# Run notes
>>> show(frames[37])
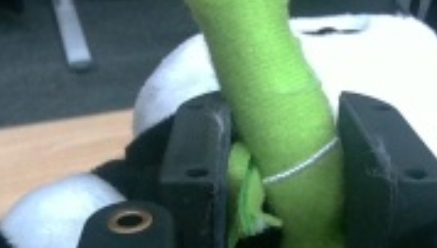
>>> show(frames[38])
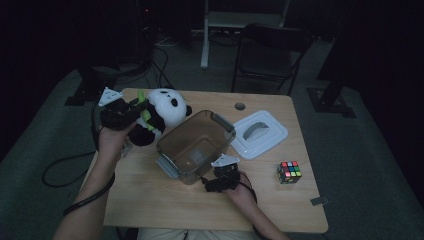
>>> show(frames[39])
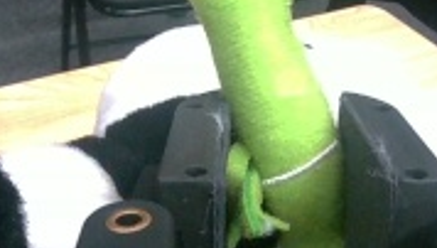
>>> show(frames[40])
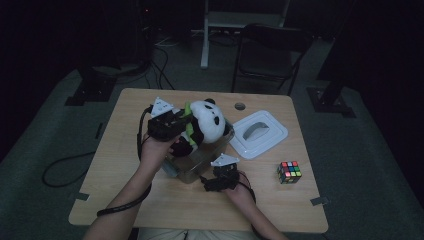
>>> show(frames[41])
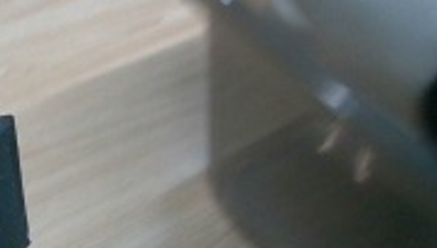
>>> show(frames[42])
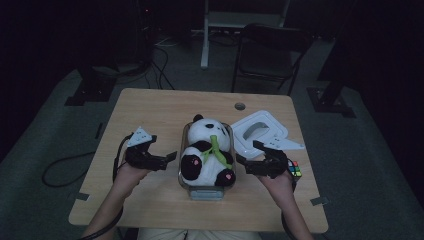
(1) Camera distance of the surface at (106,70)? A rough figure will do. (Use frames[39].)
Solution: Looks like 50 cm.
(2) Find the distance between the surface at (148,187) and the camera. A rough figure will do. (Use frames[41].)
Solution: Its depth is about 27 cm.
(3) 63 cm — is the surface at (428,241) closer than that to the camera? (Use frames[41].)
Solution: Yes.
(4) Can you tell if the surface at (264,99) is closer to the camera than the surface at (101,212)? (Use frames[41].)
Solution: No.
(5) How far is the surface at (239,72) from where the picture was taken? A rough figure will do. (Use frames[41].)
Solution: Roughly 33 cm from the viewpoint.
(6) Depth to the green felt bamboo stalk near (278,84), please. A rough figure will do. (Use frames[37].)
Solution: 9 cm.
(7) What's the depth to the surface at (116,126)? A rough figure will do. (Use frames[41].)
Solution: About 30 cm from the camera.
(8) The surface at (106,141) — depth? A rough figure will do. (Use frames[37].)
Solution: It's about 46 cm away.
